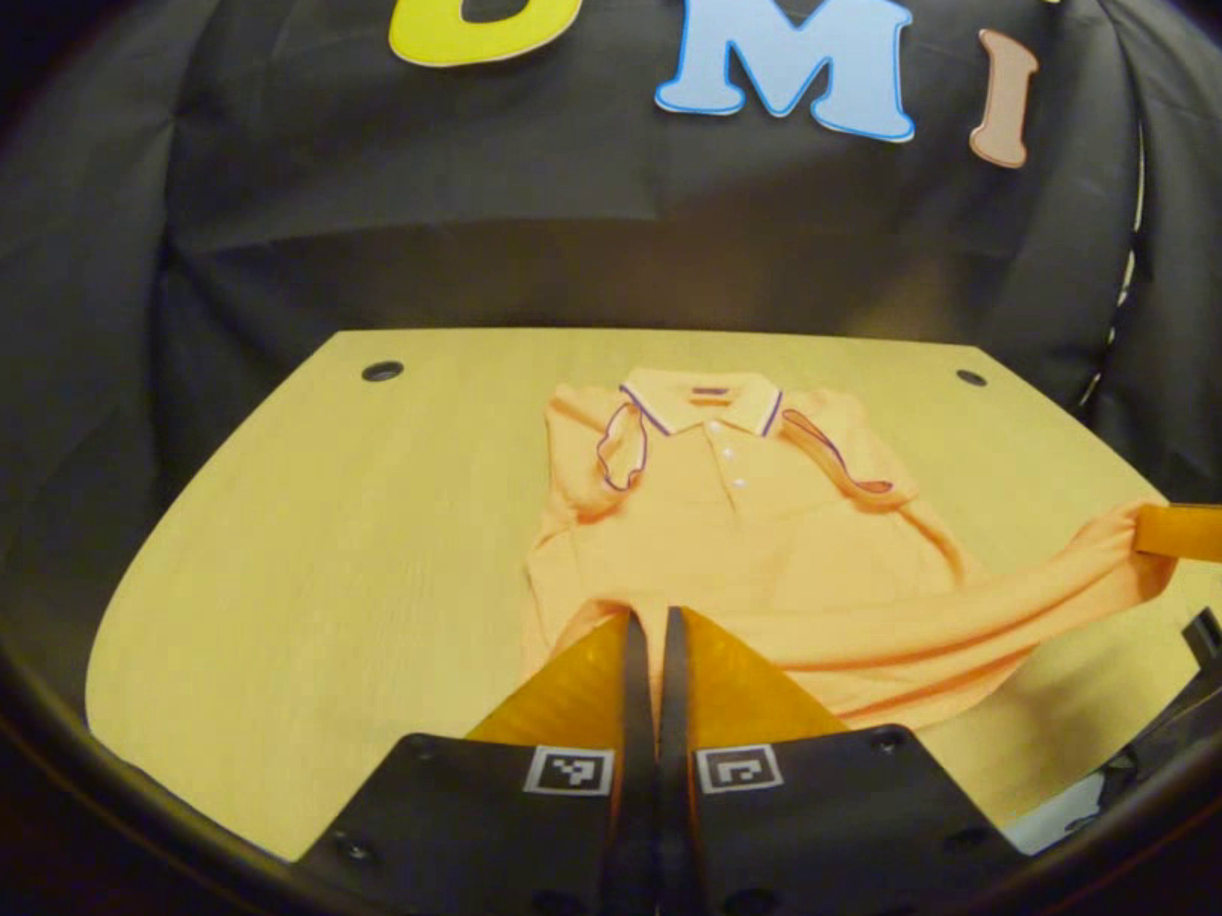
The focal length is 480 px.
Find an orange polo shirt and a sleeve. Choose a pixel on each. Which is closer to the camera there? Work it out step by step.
Orange polo shirt: pixel (736, 507), depth ~ 39.1 cm
Sleeve: pixel (595, 427), depth ~ 47.1 cm
Comparison: 39.1 < 47.1
Closer: orange polo shirt
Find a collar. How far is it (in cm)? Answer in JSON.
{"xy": [683, 397], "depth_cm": 54.7}
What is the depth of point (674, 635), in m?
0.120
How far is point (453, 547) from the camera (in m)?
0.329
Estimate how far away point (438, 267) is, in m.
0.659
